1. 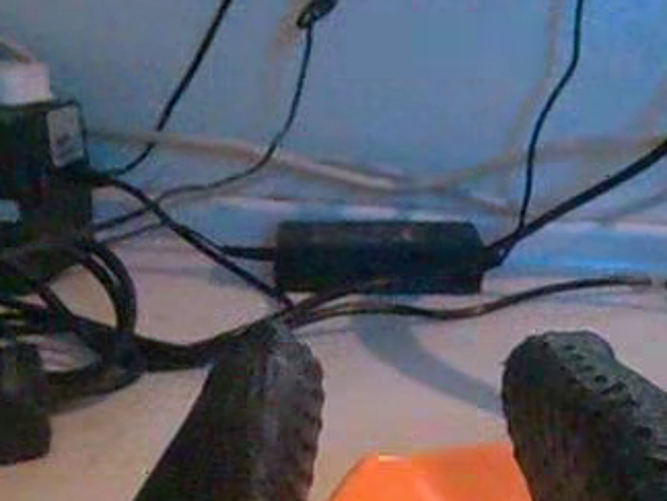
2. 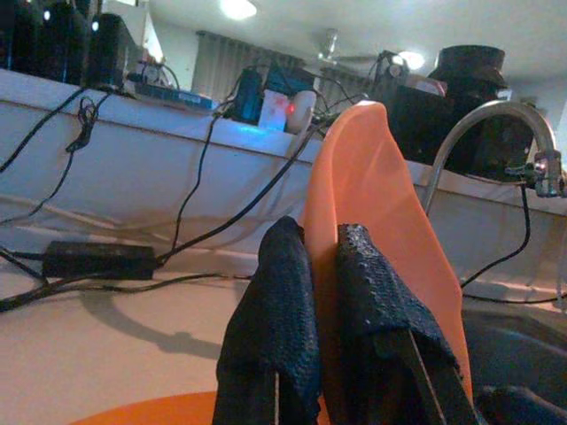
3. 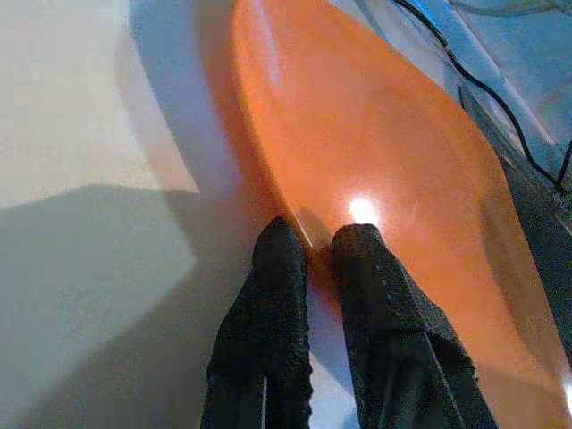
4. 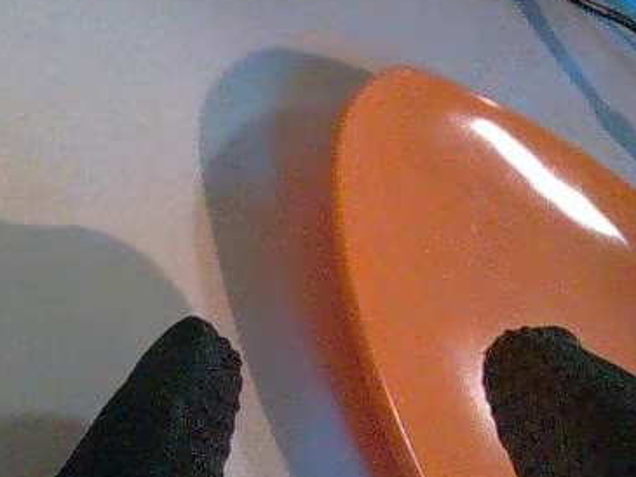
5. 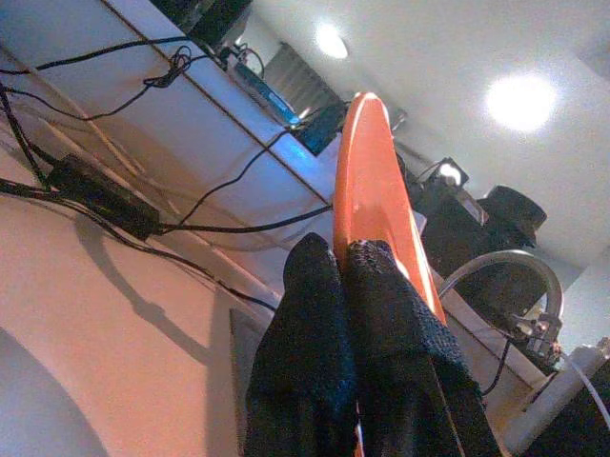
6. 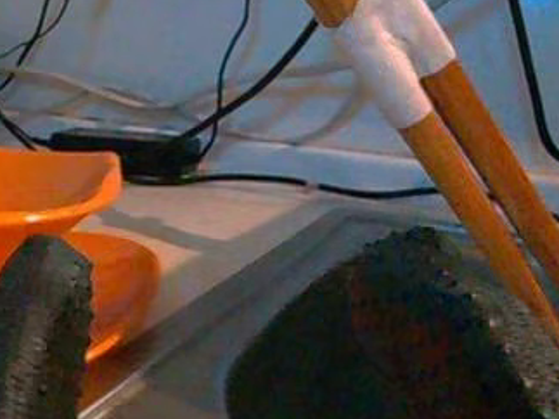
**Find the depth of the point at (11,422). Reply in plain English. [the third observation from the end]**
Approximately 10.0cm.

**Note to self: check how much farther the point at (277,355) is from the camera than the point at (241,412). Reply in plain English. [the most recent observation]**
Around 5.9cm deeper.

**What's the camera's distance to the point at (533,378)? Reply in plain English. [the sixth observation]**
I'd say 6.8cm.

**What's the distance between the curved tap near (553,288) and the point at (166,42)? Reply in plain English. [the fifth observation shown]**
approx 57.9cm

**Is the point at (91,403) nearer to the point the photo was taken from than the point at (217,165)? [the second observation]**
yes

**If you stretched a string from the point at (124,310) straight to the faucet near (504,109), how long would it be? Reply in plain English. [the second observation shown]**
Around 54.4cm, point to point.

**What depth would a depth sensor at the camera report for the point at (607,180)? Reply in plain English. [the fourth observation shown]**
Estimated at 25.5cm.

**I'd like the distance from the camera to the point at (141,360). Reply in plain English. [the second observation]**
Around 32.6cm.

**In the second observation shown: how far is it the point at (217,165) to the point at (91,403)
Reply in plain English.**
Best guess: 34.2cm.

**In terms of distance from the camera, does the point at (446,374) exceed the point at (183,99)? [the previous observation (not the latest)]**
no

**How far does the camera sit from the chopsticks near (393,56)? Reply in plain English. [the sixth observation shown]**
I'd estimate 10.4cm.

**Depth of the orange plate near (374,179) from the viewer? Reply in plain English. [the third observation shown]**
16.1cm.

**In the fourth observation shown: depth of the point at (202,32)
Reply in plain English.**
It's about 19.1cm away.

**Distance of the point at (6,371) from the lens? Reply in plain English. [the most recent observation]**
About 6.5cm from the camera.

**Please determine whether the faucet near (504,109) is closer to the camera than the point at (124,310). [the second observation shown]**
no

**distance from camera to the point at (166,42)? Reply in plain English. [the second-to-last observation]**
I'd say 46.9cm.

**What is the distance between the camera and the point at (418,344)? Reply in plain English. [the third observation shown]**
Somewhere near 6.1cm.

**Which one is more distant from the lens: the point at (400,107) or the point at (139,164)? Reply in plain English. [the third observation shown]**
The point at (400,107) is further away.

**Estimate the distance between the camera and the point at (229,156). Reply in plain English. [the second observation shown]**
Roughly 52.9cm from the viewpoint.

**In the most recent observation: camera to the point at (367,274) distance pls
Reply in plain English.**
About 9.7cm.

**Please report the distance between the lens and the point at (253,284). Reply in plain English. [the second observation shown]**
6.9cm from the camera.

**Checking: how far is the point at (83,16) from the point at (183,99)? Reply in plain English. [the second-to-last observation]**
That's roughly 14.4cm.

